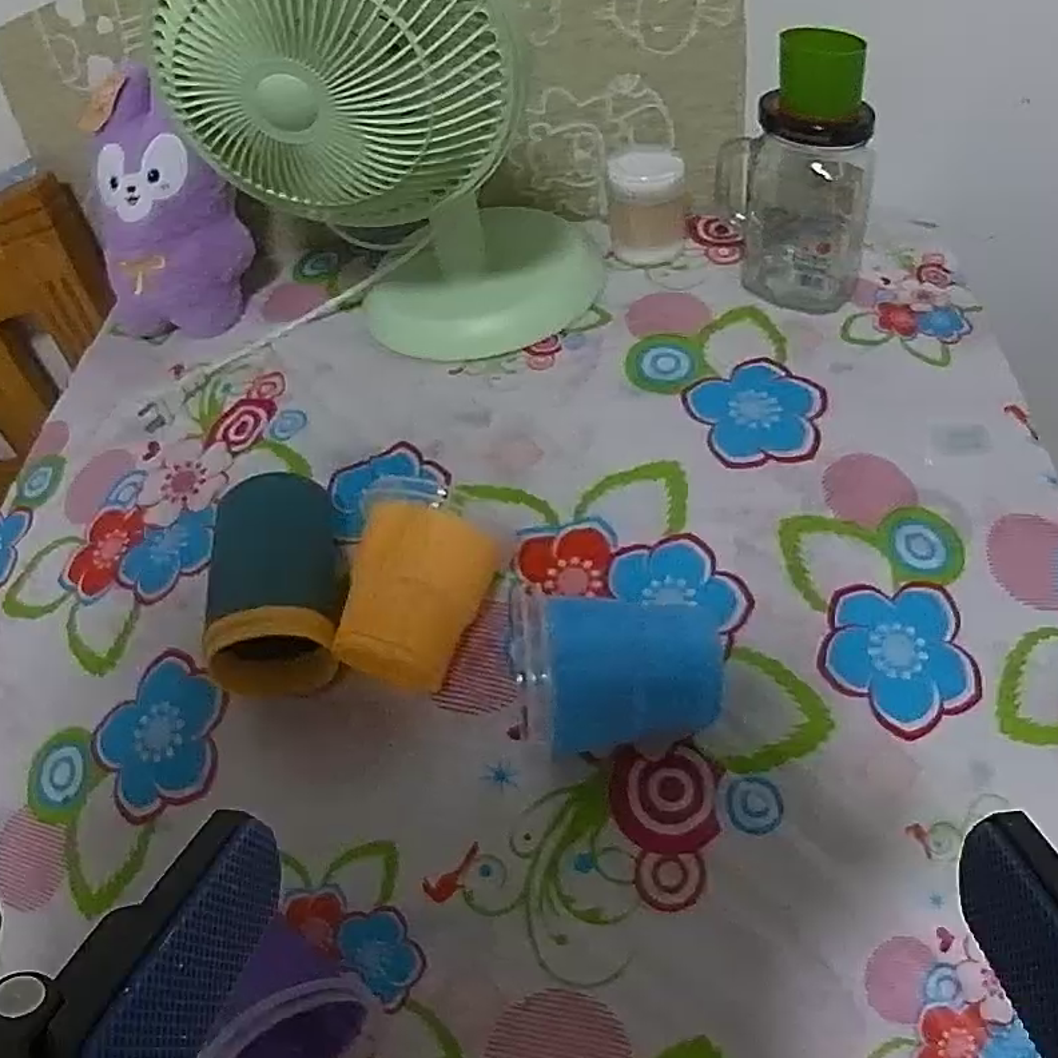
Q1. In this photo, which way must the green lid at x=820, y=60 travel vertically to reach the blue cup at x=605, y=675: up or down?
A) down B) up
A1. A

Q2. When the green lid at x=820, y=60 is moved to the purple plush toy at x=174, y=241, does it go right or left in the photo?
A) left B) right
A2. A

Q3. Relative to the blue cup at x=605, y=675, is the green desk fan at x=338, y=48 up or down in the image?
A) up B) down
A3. A

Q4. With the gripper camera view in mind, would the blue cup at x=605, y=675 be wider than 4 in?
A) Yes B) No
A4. B

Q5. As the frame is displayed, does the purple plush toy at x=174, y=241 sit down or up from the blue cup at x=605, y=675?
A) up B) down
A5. A

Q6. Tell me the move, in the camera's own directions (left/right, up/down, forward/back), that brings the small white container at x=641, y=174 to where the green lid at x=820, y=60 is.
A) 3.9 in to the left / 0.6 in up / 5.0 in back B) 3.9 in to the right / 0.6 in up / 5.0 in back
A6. B

